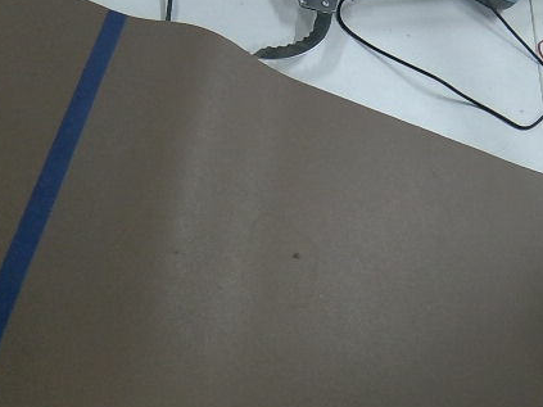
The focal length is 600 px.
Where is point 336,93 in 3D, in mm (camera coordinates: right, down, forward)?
(57, -96, 518)

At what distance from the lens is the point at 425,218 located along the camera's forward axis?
0.344 metres

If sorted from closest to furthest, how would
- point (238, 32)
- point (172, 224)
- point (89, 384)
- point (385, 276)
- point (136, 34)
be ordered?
point (89, 384) → point (172, 224) → point (385, 276) → point (136, 34) → point (238, 32)

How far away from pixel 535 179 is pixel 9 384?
33.1cm

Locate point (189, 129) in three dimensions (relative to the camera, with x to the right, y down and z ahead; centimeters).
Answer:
(-4.2, -3.9, 31.7)

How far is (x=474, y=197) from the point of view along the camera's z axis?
36.6 cm

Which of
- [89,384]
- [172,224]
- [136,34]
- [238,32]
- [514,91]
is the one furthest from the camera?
[514,91]

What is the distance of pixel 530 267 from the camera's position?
354 millimetres

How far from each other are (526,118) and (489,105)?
0.151 ft

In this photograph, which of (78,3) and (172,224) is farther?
(78,3)

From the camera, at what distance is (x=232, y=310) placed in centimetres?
27.7

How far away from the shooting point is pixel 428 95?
0.560 m

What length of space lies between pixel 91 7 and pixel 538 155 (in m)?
0.438

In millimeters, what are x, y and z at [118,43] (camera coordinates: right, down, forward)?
(-81, -85, 329)

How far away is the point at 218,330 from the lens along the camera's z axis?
27.1 cm

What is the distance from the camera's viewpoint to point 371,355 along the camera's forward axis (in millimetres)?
290

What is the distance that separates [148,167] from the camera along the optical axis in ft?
0.980

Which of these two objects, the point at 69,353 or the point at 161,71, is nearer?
the point at 69,353

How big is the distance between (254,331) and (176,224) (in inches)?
2.50

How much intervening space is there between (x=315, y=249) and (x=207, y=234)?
0.057 metres

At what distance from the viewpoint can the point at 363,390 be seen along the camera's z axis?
0.280 meters

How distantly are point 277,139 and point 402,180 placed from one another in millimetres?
79

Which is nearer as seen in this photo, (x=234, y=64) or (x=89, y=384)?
(x=89, y=384)
